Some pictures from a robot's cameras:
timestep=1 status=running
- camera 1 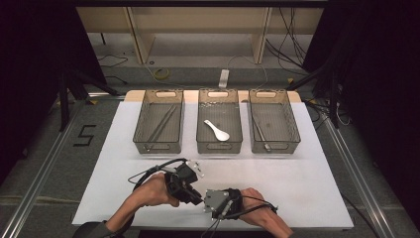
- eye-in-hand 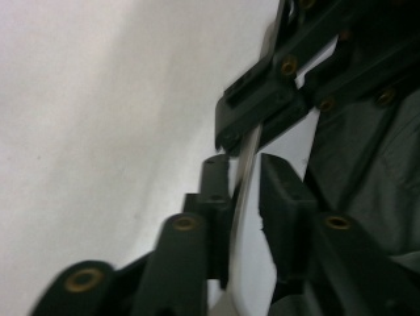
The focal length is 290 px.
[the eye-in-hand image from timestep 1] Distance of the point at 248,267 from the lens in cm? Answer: 16.3 centimeters
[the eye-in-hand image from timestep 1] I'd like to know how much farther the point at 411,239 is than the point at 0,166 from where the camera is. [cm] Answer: 8.4 centimeters
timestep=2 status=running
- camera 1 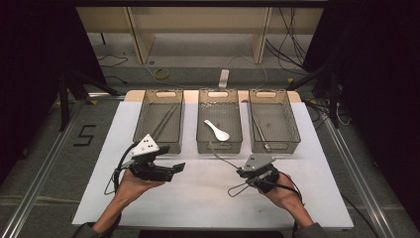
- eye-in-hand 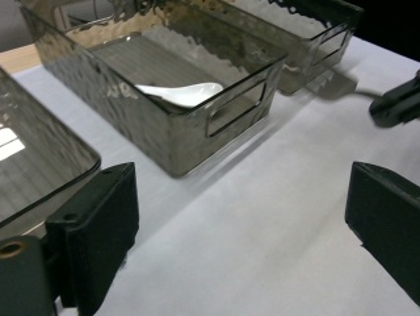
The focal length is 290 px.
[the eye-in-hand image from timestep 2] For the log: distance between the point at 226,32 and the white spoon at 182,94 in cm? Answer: 8.7 centimeters
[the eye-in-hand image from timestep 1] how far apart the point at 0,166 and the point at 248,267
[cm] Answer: 13.9 centimeters
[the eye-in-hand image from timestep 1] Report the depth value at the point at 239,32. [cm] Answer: 18.1 centimeters
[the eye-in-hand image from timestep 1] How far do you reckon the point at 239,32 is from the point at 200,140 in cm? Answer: 7.6 centimeters
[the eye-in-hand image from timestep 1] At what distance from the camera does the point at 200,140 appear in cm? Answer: 16.6 centimeters
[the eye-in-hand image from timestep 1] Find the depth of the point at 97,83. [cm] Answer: 15.7 centimeters
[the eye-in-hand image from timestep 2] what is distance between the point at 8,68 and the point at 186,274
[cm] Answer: 33.6 centimeters
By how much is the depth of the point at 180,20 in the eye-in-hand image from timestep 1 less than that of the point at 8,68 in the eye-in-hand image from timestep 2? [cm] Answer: 18.3 centimeters
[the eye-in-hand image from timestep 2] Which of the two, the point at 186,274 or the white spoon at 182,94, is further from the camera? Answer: The white spoon at 182,94
